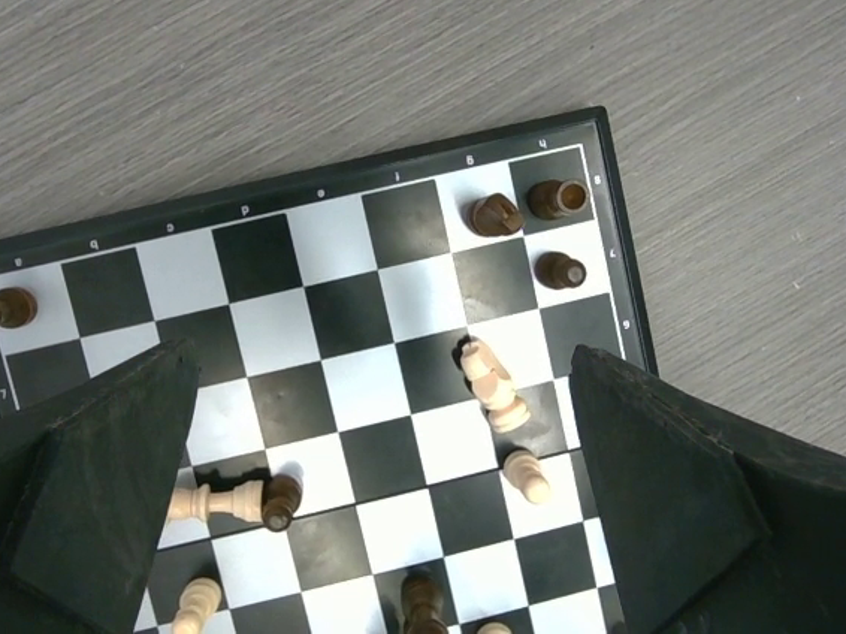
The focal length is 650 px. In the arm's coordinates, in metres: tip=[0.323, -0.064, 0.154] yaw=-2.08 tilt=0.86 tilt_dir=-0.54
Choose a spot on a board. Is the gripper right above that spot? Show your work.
Board: at (320, 271)
Going straight down, the gripper lands at: (375, 316)
Gap right in the picture ≈ -0.023 m
Gap up in the picture ≈ 0.018 m
Picture right, in the arm's axes = (cos(yaw), sin(yaw)) = (cos(-2.08), sin(-2.08)) = (-0.487, -0.873)
Picture up, in the arm's axes = (-sin(yaw), cos(yaw)) = (0.873, -0.487)
Move = gap right * picture right + gap up * picture up = -0.023 * (-0.487, -0.873) + 0.018 * (0.873, -0.487) = (0.027, 0.011) m
New position = tip + move = (0.323, -0.064) + (0.027, 0.011) = (0.350, -0.053) m
Length of the move = sqrt(0.027^2 + 0.011^2) = 0.029 m
Lined up (within 0.02 m)? 0.029 >= 0.02, so no
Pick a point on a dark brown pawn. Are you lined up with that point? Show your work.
Dark brown pawn: at (3, 311)
Going straight down, the gripper lands at: (375, 316)
Gap right in the picture ≈ -0.143 m
Gap up in the picture ≈ 0.004 m
Picture right, in the arm's axes = (cos(yaw), sin(yaw)) = (cos(-2.08), sin(-2.08)) = (-0.487, -0.873)
Picture up, in the arm's axes = (-sin(yaw), cos(yaw)) = (0.873, -0.487)
Move = gap right * picture right + gap up * picture up = -0.143 * (-0.487, -0.873) + 0.004 * (0.873, -0.487) = (0.073, 0.123) m
New position = tip + move = (0.323, -0.064) + (0.073, 0.123) = (0.396, 0.059) m
Length of the move = sqrt(0.073^2 + 0.123^2) = 0.143 m
Lined up (within 0.02 m)? 0.143 >= 0.02, so no
